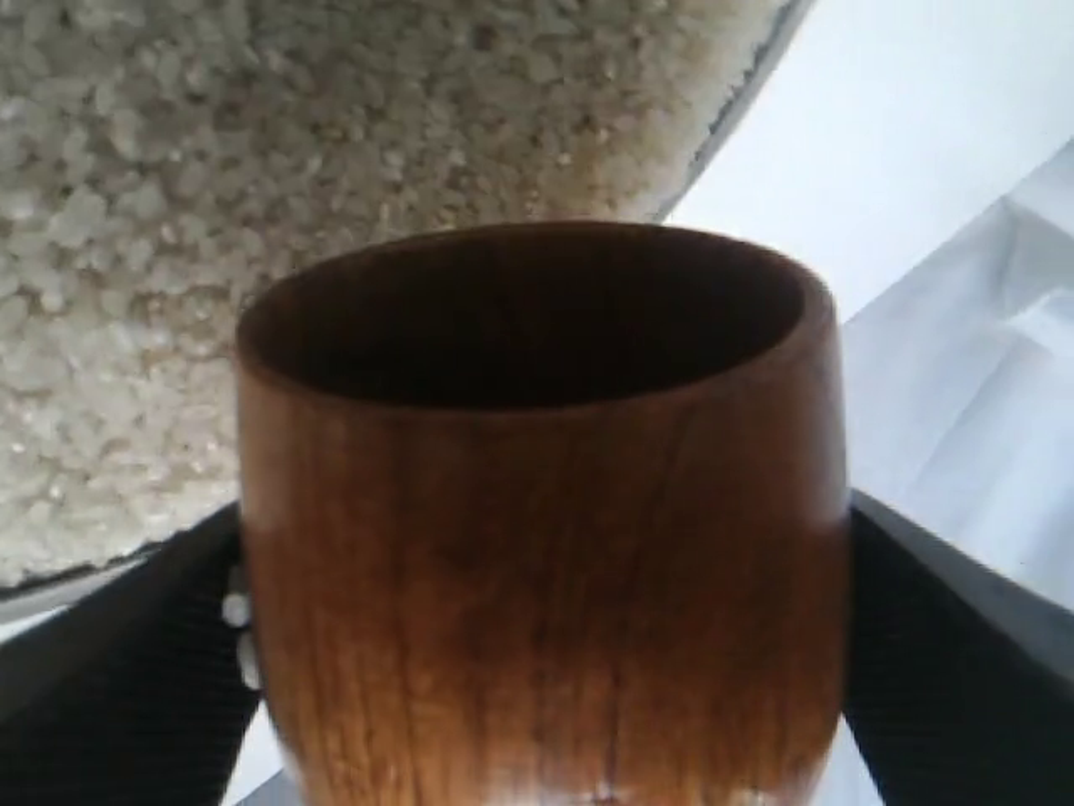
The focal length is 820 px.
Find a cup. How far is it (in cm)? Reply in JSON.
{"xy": [537, 571], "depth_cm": 7.0}
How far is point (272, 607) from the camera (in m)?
0.08
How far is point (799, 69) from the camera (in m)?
0.23
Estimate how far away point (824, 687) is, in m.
0.09
